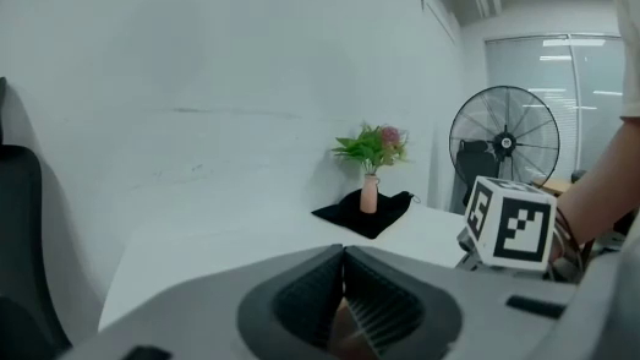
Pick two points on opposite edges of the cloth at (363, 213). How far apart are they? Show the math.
Actual size ≈ 29.0 cm
Edge pixels: (315, 211), (401, 216)
Apparent size = √((401 - 315)² + (216 - 211)²) = 86 px
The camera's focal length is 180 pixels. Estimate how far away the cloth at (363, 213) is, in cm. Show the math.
Depth = focal length · actual size / apparent size = 180 · 29.0 / 86 = 60.7 cm
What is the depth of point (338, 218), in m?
0.541
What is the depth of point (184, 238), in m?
0.334
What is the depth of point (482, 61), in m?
1.886
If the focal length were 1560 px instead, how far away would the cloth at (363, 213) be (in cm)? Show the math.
Depth = focal length · actual size / apparent size = 1560 · 29.0 / 86 = 526.0 cm
